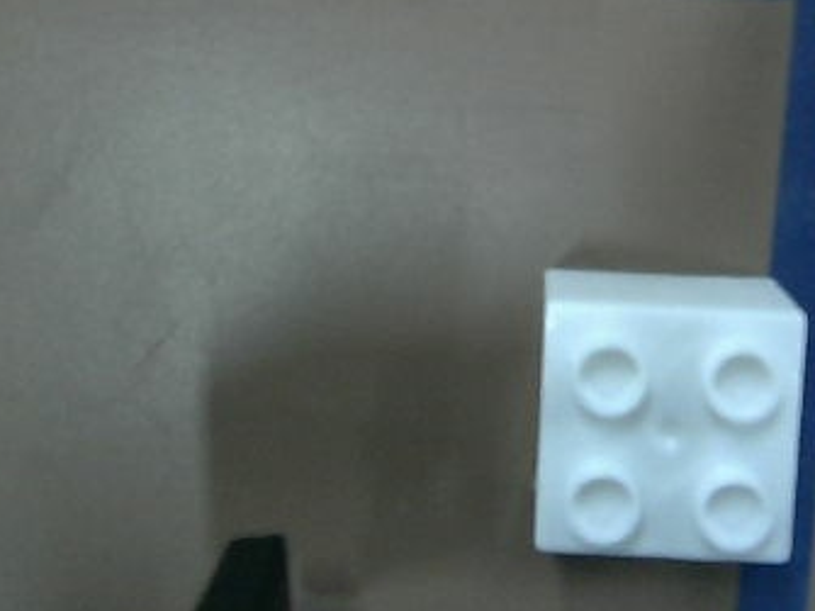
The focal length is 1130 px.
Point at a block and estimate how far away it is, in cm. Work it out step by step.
Pixel: (670, 393)
Opposite edges: (664, 556), (677, 277)
Size in pixels = √((677 − 664)² + (556 − 277)²) = 279 px
Physical size ≈ 3.6 cm
Depth = focal length × physical size / size in pixels = 1130 × 3.6 / 279 = 14.6 cm
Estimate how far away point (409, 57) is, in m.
0.156
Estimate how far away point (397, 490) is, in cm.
16.5
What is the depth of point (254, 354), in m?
0.163
